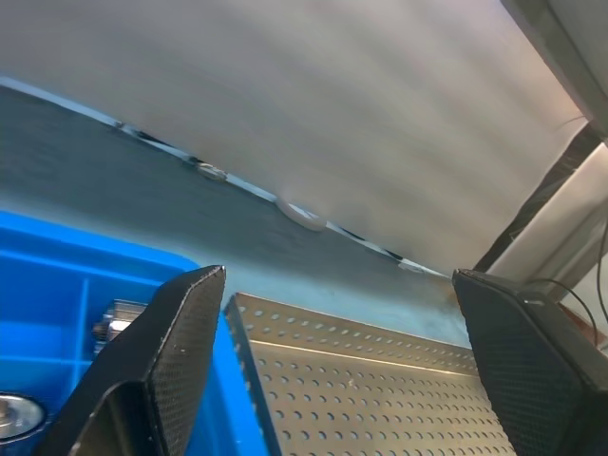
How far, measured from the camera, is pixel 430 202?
75.9cm

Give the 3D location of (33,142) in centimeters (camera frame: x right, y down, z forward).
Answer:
(-26.8, -9.1, 36.6)

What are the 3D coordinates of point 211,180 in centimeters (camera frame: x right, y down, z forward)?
(-13.4, -7.5, 54.1)

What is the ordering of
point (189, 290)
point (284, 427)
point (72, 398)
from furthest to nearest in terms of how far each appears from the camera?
1. point (284, 427)
2. point (189, 290)
3. point (72, 398)

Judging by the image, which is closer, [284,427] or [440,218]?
[284,427]

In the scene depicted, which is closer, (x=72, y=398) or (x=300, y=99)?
(x=72, y=398)

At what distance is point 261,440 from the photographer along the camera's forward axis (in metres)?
0.15

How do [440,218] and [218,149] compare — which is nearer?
[218,149]

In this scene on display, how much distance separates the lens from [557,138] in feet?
2.48

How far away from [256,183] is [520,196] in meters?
0.60

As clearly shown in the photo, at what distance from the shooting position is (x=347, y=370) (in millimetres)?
332

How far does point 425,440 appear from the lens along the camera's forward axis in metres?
0.31

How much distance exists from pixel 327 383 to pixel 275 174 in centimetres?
37.5

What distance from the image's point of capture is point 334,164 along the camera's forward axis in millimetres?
630

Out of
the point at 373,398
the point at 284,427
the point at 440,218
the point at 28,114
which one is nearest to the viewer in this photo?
the point at 284,427

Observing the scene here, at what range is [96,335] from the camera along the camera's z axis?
18.8 cm

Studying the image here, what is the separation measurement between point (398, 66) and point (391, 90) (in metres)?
0.04

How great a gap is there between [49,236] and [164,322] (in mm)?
150

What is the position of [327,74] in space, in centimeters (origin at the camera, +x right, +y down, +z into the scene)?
(3.3, -22.9, 53.8)

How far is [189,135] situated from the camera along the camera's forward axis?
0.52 m

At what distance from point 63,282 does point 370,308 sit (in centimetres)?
36.4

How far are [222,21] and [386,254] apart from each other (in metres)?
0.47

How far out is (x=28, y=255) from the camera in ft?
0.59
